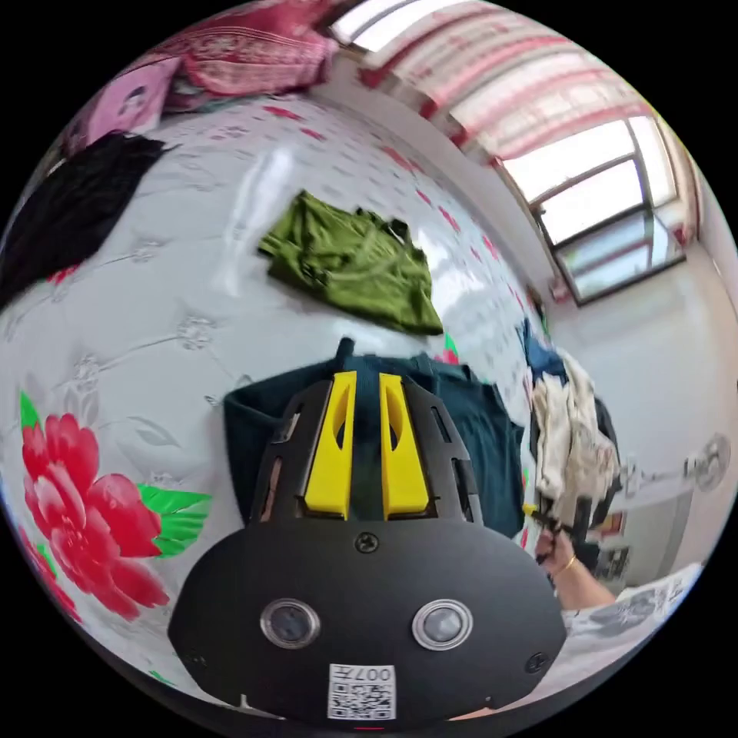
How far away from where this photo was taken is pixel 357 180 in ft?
1.281

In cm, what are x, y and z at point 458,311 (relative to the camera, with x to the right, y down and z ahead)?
(20.2, -14.7, 46.8)

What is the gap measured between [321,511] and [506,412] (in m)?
0.500

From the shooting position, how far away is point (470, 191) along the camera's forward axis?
1.015 meters

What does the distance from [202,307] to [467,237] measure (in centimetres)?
100.5

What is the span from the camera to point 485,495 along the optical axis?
31.9cm

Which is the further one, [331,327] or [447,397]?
[447,397]

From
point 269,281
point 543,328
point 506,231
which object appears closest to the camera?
point 269,281

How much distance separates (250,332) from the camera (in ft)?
0.594

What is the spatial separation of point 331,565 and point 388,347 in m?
0.262

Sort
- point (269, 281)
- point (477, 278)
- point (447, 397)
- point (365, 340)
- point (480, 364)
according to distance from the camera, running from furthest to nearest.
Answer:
1. point (477, 278)
2. point (480, 364)
3. point (447, 397)
4. point (365, 340)
5. point (269, 281)

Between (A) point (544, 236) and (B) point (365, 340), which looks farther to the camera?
(A) point (544, 236)

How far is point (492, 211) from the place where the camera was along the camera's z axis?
110.8cm

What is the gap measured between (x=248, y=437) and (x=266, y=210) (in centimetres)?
28.8

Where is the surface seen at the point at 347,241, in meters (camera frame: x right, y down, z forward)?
(-0.036, -0.193, 0.276)

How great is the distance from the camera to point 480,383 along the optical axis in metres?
0.385

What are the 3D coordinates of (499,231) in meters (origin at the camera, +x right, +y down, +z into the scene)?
(0.957, -1.073, 1.240)

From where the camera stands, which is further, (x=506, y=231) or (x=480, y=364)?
(x=506, y=231)

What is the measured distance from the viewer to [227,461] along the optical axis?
0.141 metres

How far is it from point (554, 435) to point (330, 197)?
98.8 cm

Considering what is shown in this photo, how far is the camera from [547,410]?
0.647m

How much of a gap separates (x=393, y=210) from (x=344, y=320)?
40.0cm

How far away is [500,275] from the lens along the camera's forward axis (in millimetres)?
953
